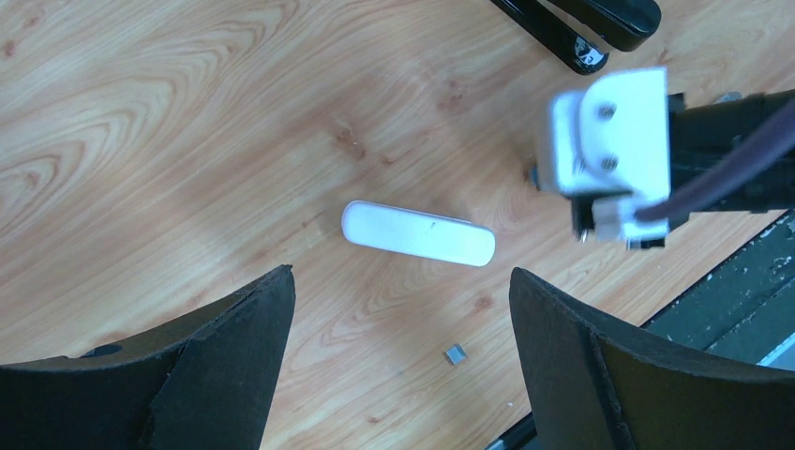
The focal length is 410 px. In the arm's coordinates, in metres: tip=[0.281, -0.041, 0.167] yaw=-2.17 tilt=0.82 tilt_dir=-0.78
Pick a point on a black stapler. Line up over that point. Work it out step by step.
Black stapler: at (622, 21)
Going straight down, the gripper lands at: (365, 239)
Gap right in the image ≈ 0.163 m
Gap up in the image ≈ 0.146 m
Image right, in the arm's axes = (cos(yaw), sin(yaw)) = (cos(-2.17), sin(-2.17)) = (-0.564, -0.826)
Image up, in the arm's axes = (-sin(yaw), cos(yaw)) = (0.826, -0.564)
Move = gap right · image right + gap up · image up = 0.163 · (-0.564, -0.826) + 0.146 · (0.826, -0.564) = (0.029, -0.217) m
Target = tip + move = (0.281, -0.041) + (0.029, -0.217) = (0.310, -0.258) m
Length of the move = √(0.029² + (-0.217)²) = 0.219 m
Lined up to begin with (within 0.02 m)? 0.219 ≥ 0.02, so no
